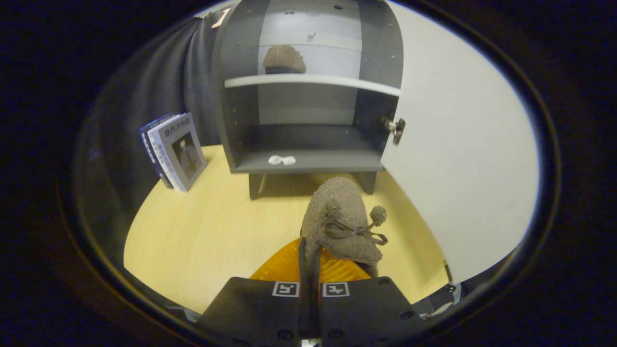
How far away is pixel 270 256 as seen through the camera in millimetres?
281

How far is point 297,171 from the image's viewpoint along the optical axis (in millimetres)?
332

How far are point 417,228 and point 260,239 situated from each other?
405mm

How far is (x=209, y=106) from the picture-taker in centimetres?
52.4

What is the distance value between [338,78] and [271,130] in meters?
0.330

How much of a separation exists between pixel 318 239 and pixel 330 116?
54.8 centimetres

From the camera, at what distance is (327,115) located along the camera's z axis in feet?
1.806

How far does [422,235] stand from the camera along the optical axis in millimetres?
327

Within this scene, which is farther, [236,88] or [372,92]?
[372,92]

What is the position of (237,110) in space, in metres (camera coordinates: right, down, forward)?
(-0.160, -0.171, 0.283)

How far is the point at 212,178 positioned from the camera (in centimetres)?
46.1

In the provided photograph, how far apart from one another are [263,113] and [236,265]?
54.0cm

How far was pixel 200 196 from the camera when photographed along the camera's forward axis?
0.392 metres

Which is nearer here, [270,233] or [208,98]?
[270,233]

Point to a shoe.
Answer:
(343, 217)

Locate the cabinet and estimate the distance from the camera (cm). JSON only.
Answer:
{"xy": [308, 164], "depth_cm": 33.7}

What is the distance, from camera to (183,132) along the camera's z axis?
13.48 inches

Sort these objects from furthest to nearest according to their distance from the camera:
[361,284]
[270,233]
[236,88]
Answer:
[270,233] → [236,88] → [361,284]

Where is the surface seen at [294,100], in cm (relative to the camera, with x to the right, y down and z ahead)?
(-6.2, -32.3, 49.0)
